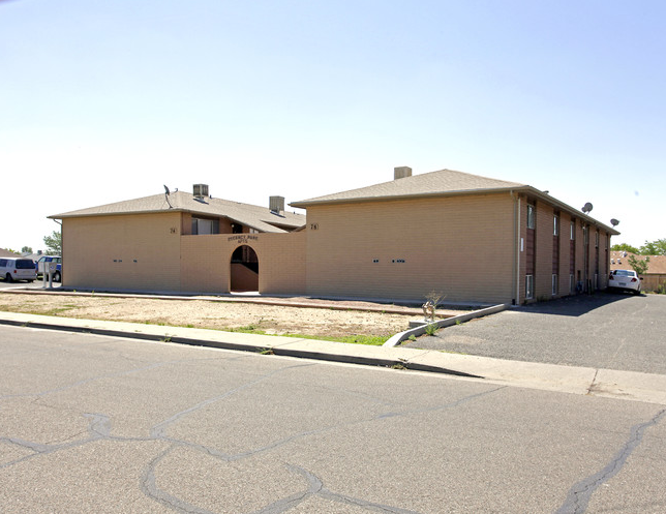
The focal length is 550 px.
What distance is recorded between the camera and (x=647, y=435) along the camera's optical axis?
5.79 meters

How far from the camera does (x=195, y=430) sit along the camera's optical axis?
575 centimetres

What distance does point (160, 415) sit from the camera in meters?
6.31

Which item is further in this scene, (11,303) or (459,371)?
(11,303)

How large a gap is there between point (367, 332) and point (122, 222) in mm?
22526

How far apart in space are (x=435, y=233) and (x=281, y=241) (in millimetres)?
8170

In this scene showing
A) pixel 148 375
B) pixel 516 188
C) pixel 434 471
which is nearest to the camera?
pixel 434 471

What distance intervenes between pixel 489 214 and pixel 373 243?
16.9 feet

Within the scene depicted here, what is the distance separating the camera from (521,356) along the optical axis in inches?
411

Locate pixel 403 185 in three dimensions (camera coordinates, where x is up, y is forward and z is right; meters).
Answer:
(3.14, 24.01, 3.12)

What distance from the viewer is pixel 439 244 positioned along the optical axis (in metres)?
22.0

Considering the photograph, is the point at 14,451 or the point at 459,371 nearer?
the point at 14,451

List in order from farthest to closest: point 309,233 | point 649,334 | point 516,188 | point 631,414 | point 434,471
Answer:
point 309,233
point 516,188
point 649,334
point 631,414
point 434,471

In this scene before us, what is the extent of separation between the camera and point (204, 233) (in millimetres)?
32110

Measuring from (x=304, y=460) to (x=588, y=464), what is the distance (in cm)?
256

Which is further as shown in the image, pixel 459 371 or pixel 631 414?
pixel 459 371

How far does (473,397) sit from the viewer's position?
738 cm

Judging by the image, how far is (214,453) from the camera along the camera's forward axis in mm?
5086

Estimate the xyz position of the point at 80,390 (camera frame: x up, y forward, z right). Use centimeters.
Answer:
(-183, 747, -346)

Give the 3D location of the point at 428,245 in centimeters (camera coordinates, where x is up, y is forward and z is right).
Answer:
(46, 2226, 391)

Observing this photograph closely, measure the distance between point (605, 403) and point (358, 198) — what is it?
17.0m

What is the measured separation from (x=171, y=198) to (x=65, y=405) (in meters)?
27.2

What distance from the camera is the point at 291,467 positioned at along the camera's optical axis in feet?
15.6
